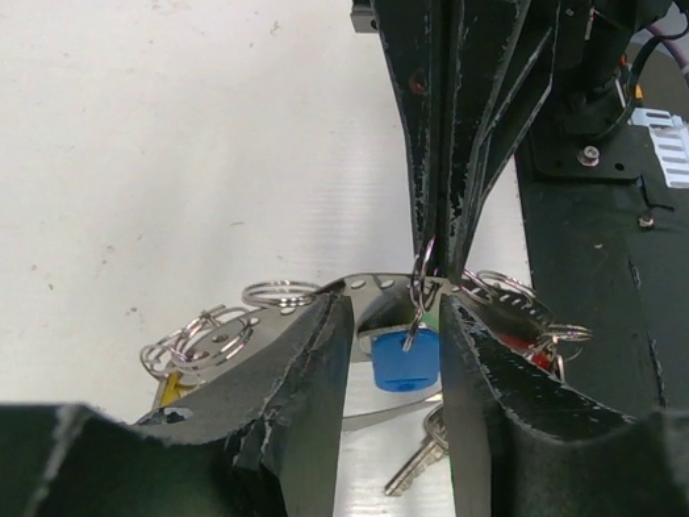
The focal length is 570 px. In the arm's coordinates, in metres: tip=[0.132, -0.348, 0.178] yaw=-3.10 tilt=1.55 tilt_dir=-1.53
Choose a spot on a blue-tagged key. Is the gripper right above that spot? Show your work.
Blue-tagged key: at (408, 370)
Spot straight below the gripper: (386, 354)
Error right in the picture ≈ 0.007 m
Error up in the picture ≈ 0.000 m
Picture right, in the arm's axes = (cos(yaw), sin(yaw)) = (cos(-3.10), sin(-3.10)) = (-0.999, -0.042)
Picture up, in the arm's axes = (-sin(yaw), cos(yaw)) = (0.042, -0.999)
Move = error right × picture right + error up × picture up = 0.007 × (-0.999, -0.042) + 0.000 × (0.042, -0.999) = (-0.007, 0.000) m
Goal = tip + move = (0.132, -0.348) + (-0.007, 0.000) = (0.125, -0.348) m
Length of the move = √((-0.007)² + 0.000²) = 0.007 m
Lined up (within 0.02 m)? 0.007 < 0.02, so yes
